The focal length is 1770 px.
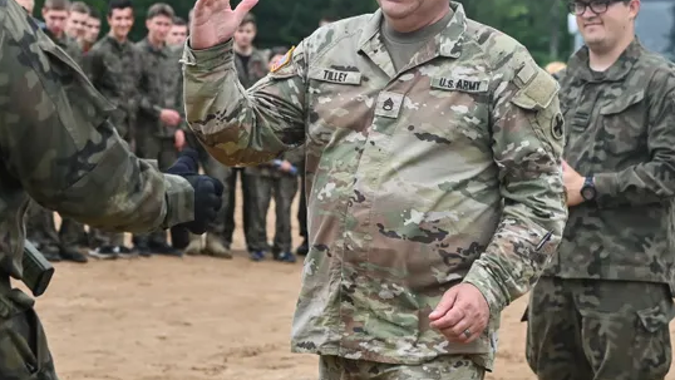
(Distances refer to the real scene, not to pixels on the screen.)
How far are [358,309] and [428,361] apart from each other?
26 centimetres

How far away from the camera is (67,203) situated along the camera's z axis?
4211 mm

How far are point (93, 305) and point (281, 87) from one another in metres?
9.05

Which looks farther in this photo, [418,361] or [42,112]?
[418,361]

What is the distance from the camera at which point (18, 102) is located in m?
4.07

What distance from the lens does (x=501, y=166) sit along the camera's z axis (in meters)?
5.26

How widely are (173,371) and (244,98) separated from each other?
6.64 m

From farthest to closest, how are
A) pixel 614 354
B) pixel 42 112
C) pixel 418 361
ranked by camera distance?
pixel 614 354 → pixel 418 361 → pixel 42 112

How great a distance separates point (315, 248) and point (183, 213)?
39.9 inches

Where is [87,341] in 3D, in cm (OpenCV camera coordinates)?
(-179, 109, 1265)

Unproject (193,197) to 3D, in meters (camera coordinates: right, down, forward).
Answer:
(-0.36, 0.02, 4.47)

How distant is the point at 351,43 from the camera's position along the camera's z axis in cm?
547

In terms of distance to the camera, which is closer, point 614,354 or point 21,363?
point 21,363

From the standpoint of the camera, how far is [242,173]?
17.9 metres

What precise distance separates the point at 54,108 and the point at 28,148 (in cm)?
11

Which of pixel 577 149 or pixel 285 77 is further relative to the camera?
pixel 577 149

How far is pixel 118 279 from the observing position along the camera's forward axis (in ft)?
51.7

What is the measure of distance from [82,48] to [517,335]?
5368mm

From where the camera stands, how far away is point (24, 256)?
4.40m

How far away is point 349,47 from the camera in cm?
546

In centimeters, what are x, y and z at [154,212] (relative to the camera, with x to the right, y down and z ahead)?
(-45, 6, 436)

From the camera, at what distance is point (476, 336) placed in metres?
5.07

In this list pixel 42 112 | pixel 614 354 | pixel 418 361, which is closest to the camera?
pixel 42 112
